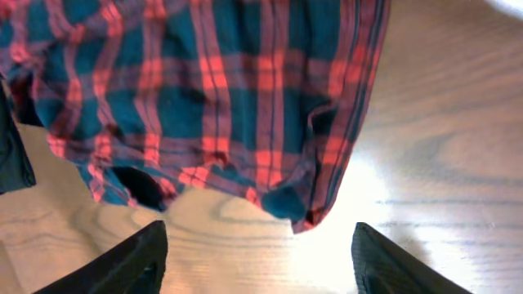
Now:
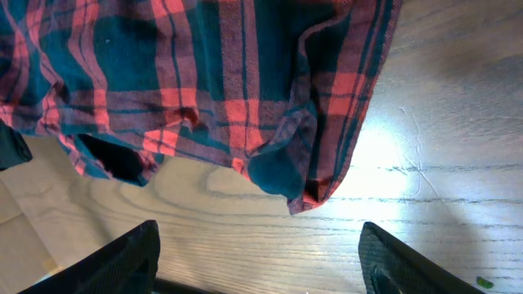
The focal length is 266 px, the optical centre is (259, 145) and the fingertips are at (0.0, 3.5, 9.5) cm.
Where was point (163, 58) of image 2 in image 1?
[208, 116]
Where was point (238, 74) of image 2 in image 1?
[267, 134]
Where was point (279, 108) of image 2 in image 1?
[295, 159]
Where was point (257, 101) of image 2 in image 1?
[280, 153]
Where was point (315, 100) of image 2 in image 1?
[315, 154]
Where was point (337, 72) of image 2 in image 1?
[330, 136]
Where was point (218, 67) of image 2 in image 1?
[254, 129]
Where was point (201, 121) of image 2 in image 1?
[230, 162]
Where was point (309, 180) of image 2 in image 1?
[309, 209]
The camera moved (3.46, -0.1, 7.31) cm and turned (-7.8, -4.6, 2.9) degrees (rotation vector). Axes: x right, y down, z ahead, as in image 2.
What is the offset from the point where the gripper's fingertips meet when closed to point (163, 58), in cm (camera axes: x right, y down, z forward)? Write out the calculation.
In image 1: (208, 116)
Lens distortion: small
Corrected for the turn = (208, 116) rotated by (7.8, 4.6, -2.9) degrees = (227, 81)
Disparity in x = 227 - 163 = 64 px
Pixels from centre = 227 - 259 = -32 px
Depth = (focal length * move right - pixels from centre * move ahead) / disparity = (266 * 3.46 - (-32) * 7.31) / 64 = (920.36 - (-233.92)) / 64 = 1154.28 / 64 = 18.0 cm
Right of the camera = (x - centre x) * depth / focal length = (163 - 259) * 18.0 / 266 = -6.5 cm
Down from the camera = (y - centre y) * depth / focal length = (58 - 145) * 18.0 / 266 = -5.9 cm
Offset = (right, down, depth) - fingertips = (-6.5, -5.9, 18.0) - (0.0, 3.5, 9.5) = (-6.5, -9.4, 8.5) cm
Between the fingers? no
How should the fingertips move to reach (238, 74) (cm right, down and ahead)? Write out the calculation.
In image 1: (267, 134)
Lens distortion: small
Corrected for the turn = (267, 134) rotated by (7.8, 4.6, -2.9) degrees = (287, 96)
Disparity in x = 287 - 238 = 49 px
Pixels from centre = 287 - 259 = 28 px
Depth = (focal length * move right - pixels from centre * move ahead) / disparity = (266 * 3.46 - 28 * 7.31) / 49 = (920.36 - 204.68) / 49 = 715.68 / 49 = 14.6 cm
Right of the camera = (x - centre x) * depth / focal length = (238 - 259) * 14.6 / 266 = -1.2 cm
Down from the camera = (y - centre y) * depth / focal length = (74 - 145) * 14.6 / 266 = -3.9 cm
Offset = (right, down, depth) - fingertips = (-1.2, -3.9, 14.6) - (0.0, 3.5, 9.5) = (-1.2, -7.4, 5.1) cm
Between the fingers? no
